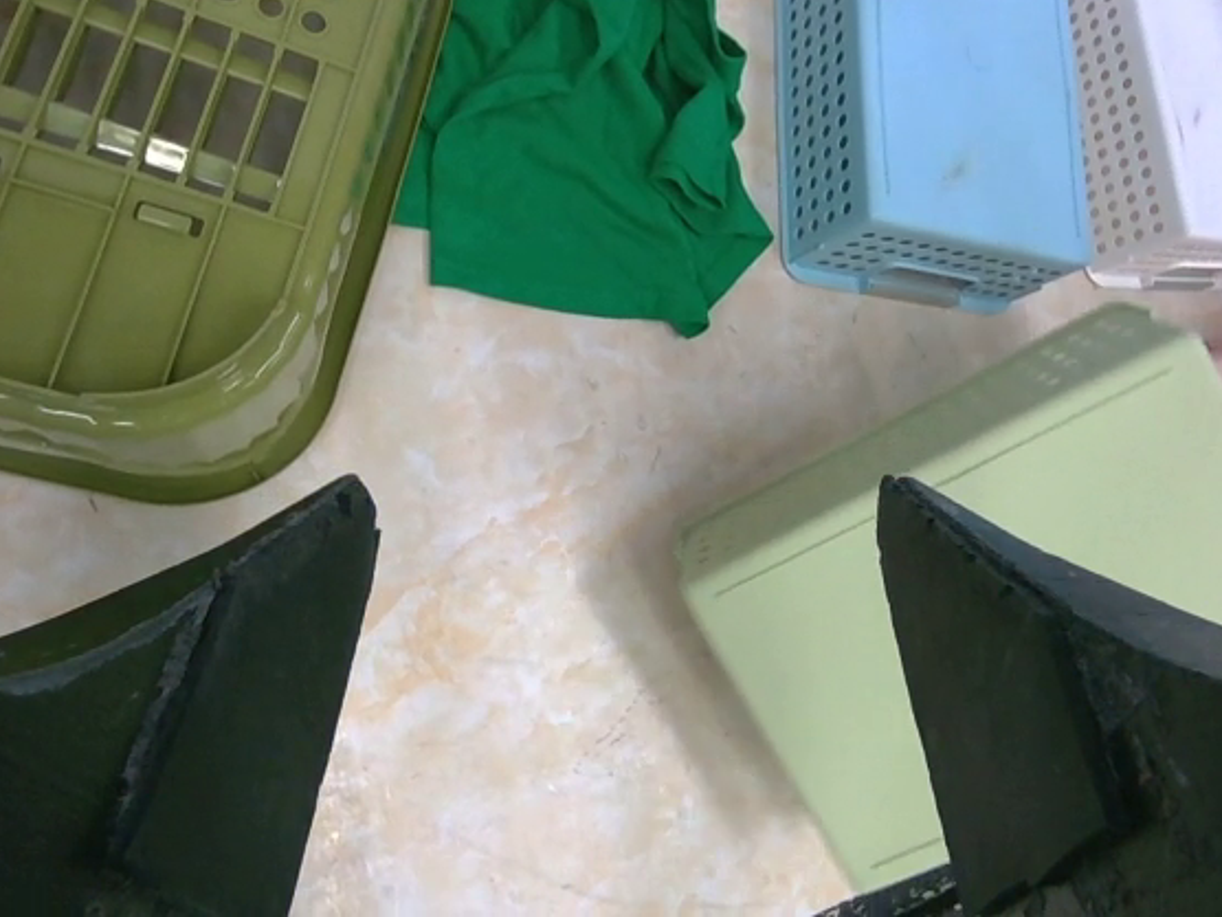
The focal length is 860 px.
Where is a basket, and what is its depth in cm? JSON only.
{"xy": [926, 64], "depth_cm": 55.0}
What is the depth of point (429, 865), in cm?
43.3
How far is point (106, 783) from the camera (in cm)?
7.4
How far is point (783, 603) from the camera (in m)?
0.415
